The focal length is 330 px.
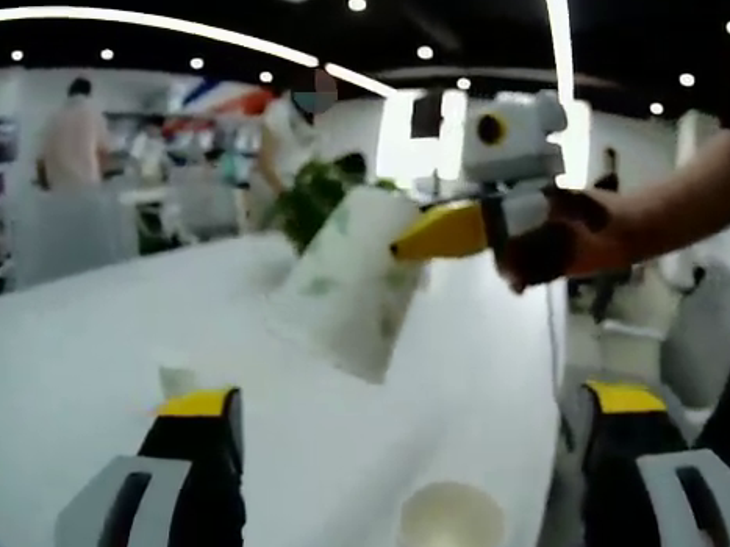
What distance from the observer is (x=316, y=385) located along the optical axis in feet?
1.57

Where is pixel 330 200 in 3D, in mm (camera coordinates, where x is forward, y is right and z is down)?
(741, -79, -163)

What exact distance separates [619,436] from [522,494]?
12.54 inches

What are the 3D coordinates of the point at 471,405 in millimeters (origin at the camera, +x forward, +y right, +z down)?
(443, 150, 195)

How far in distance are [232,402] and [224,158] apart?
4.53m

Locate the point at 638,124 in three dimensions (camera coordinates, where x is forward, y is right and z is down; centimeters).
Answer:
(359.7, 433.8, -235.1)

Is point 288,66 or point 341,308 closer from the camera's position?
point 341,308

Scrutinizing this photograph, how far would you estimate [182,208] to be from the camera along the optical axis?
2.25m

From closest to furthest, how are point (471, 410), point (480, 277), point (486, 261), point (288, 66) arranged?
1. point (471, 410)
2. point (480, 277)
3. point (486, 261)
4. point (288, 66)

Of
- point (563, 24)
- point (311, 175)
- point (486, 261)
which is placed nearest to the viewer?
point (311, 175)

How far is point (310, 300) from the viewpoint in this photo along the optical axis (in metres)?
0.14

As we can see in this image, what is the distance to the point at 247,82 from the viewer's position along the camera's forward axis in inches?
199.87

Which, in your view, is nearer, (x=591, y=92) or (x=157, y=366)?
(x=157, y=366)

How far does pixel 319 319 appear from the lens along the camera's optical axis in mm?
140

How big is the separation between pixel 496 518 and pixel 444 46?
4922 millimetres

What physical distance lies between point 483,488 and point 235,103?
20.347 ft

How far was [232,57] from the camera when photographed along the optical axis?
176.53 inches

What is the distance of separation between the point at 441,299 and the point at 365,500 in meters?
0.60

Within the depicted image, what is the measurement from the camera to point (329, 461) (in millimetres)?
340

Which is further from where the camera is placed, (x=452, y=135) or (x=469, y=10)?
(x=452, y=135)

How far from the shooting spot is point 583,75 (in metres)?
3.20

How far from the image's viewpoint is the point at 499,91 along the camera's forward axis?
476.0 cm

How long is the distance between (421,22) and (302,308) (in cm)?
422.1
